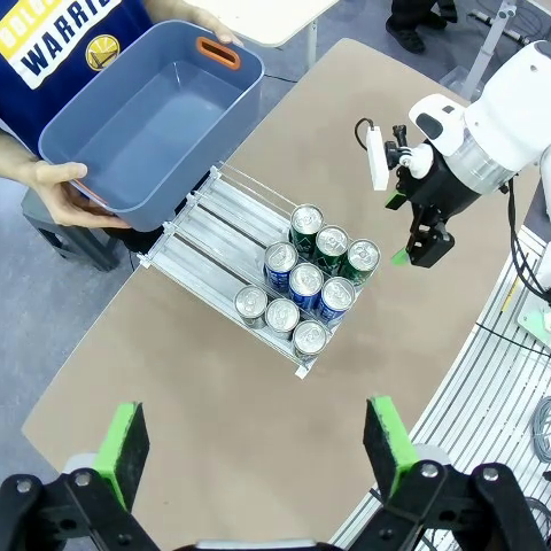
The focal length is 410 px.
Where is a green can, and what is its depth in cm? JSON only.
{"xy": [332, 240], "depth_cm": 62.5}
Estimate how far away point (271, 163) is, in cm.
82.6
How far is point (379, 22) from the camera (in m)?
2.088
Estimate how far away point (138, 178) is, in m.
0.553
